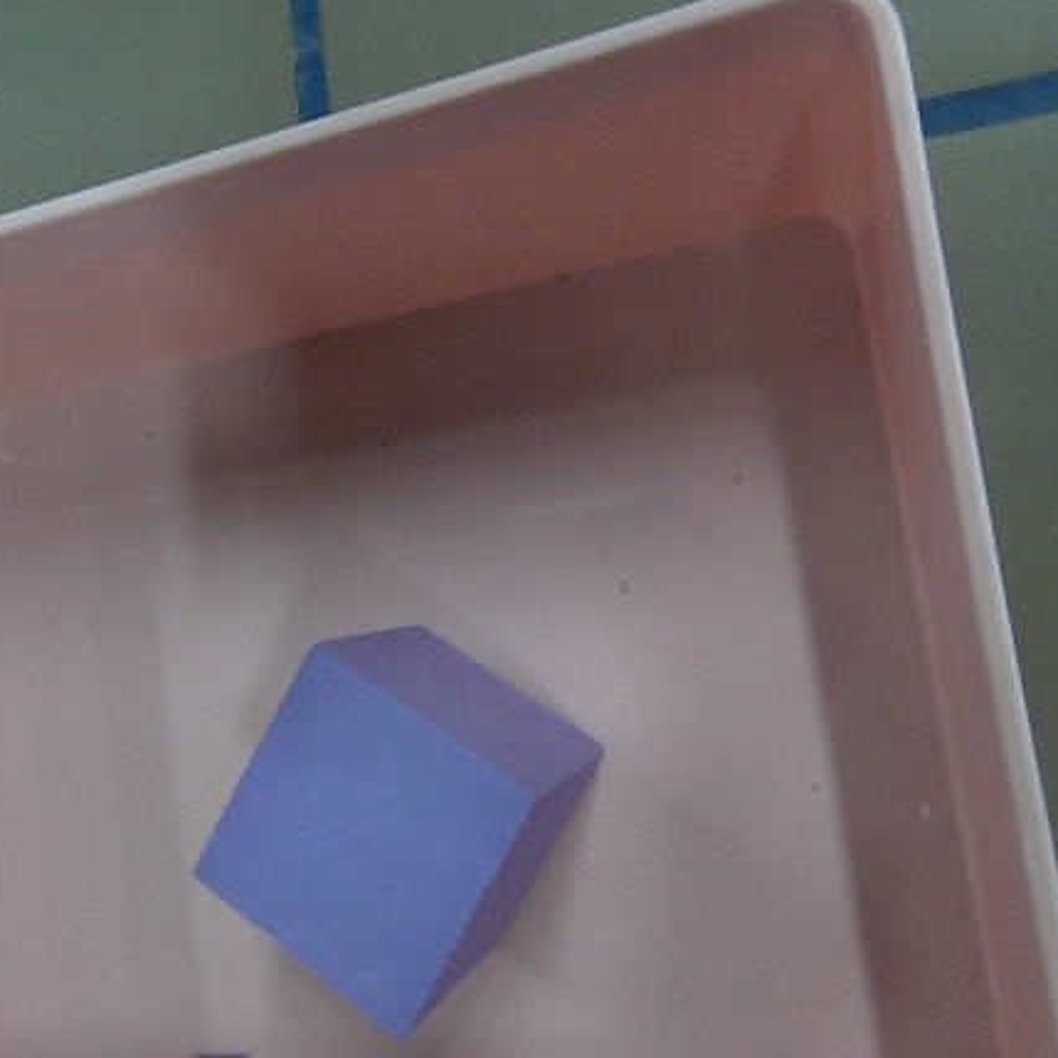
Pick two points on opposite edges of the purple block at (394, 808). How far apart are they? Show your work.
Real span ≈ 8.1 cm
Endpoints: (296, 957), (485, 671)
Apparent span = √((485 − 296)² + (957 − 671)²) = 343 px
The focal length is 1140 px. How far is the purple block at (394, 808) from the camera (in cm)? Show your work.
Depth = focal length × real span ÷ apparent span = 1140 × 8.1 ÷ 343 = 26.9 cm
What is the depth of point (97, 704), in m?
0.34
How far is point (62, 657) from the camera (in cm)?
34.8
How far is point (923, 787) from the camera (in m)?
0.27
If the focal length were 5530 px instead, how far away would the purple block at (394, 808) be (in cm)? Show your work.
Depth = focal length × real span ÷ apparent span = 5530 × 8.1 ÷ 343 = 130.6 cm
